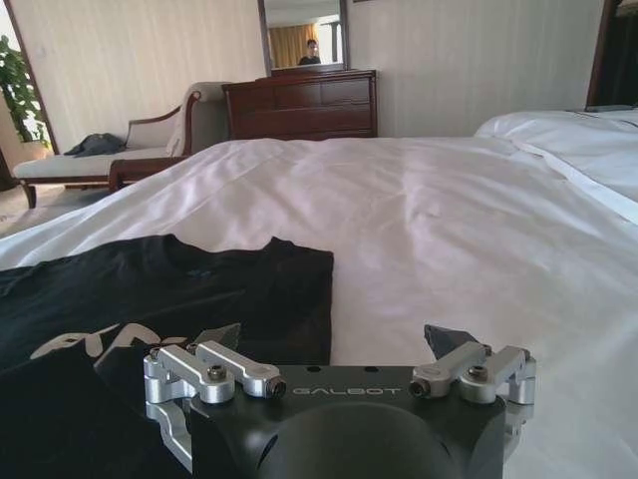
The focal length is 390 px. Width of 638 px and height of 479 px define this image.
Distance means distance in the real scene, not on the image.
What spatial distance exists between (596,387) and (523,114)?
1.136 m

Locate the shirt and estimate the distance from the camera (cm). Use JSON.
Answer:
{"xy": [151, 290], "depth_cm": 46.0}

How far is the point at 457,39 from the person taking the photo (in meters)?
2.986

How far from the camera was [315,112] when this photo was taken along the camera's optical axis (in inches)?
115.47

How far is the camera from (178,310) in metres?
0.401

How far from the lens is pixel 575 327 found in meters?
0.335

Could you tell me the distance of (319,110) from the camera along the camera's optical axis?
2923mm

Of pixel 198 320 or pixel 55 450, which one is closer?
pixel 55 450

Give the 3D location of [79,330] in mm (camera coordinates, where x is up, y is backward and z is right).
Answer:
(-90, -394, -240)

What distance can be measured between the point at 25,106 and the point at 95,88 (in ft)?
4.991

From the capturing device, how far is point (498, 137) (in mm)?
1257

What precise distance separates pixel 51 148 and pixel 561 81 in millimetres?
4782

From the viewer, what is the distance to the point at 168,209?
0.760 meters

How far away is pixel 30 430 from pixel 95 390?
1.79 inches

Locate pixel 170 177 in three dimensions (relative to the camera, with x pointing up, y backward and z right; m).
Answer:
(0.181, -1.088, -0.401)

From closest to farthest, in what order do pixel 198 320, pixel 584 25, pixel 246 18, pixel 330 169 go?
pixel 198 320, pixel 330 169, pixel 584 25, pixel 246 18

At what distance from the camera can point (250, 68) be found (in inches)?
132.17

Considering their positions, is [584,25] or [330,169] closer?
[330,169]
